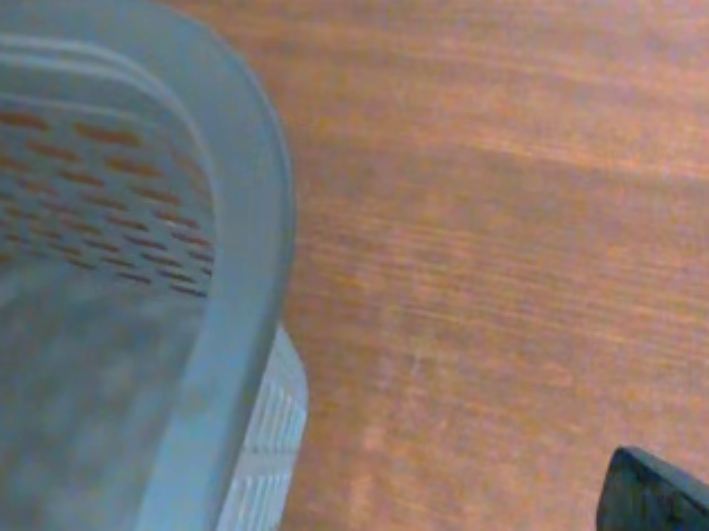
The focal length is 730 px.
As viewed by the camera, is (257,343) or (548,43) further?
(548,43)

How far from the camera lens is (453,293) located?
44.1cm

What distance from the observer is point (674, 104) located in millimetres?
454

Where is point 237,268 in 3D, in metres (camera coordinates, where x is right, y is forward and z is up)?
(-0.026, 0.158, -0.001)

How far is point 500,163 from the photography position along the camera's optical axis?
0.460 meters

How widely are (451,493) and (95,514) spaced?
0.639ft

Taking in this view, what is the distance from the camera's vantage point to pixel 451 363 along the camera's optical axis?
1.409 feet

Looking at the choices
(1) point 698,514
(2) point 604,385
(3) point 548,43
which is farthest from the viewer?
(3) point 548,43

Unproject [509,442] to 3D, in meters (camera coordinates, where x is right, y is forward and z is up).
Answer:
(0.081, 0.414, -0.095)

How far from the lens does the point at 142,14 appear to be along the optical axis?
174mm

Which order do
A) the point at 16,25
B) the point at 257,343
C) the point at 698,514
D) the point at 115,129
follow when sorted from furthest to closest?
1. the point at 115,129
2. the point at 16,25
3. the point at 257,343
4. the point at 698,514

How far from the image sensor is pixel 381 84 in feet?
1.599

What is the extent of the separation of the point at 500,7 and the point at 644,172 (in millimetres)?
142

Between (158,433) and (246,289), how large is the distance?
27.3 centimetres

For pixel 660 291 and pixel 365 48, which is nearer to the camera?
pixel 660 291

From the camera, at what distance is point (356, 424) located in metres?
0.427

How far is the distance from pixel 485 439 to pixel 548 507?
4.5 cm

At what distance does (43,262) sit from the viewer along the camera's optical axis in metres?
0.429

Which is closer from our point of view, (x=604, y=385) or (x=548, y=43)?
(x=604, y=385)

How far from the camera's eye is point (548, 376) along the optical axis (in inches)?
16.56

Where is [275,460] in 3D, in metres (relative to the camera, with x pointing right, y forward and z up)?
(-0.037, 0.338, -0.089)

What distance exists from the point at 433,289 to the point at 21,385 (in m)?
0.253

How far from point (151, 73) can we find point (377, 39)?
350 mm
